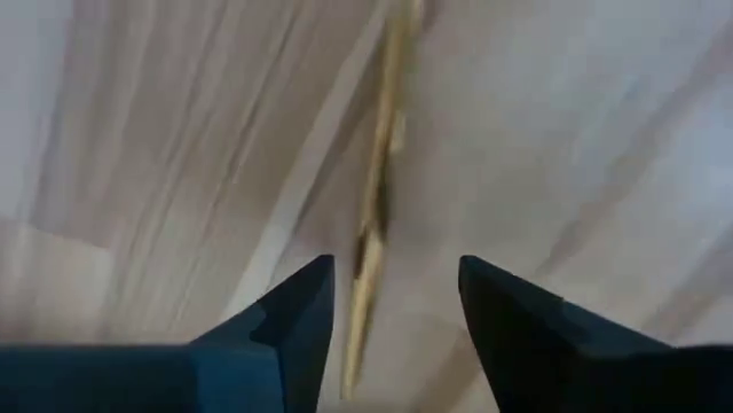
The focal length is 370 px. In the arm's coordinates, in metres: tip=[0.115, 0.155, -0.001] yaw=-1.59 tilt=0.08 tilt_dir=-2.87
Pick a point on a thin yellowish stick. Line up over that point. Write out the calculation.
Thin yellowish stick: at (378, 218)
Where the gripper would land: (402, 269)
Gap right in the image ≈ -0.007 m
Gap up in the image ≈ 0.018 m
Image right, in the arm's axes = (cos(yaw), sin(yaw)) = (cos(-1.59), sin(-1.59)) = (-0.019, -1.000)
Image up, in the arm's axes = (-sin(yaw), cos(yaw)) = (1.000, -0.019)
Move = gap right × image right + gap up × image up = -0.007 × (-0.019, -1.000) + 0.018 × (1.000, -0.019) = (0.018, 0.007) m
Goal = tip + move = (0.115, 0.155) + (0.018, 0.007) = (0.133, 0.162) m
Length of the move = √(0.018² + 0.007²) = 0.019 m
Lined up already (within 0.02 m)? 0.019 < 0.02, so yes
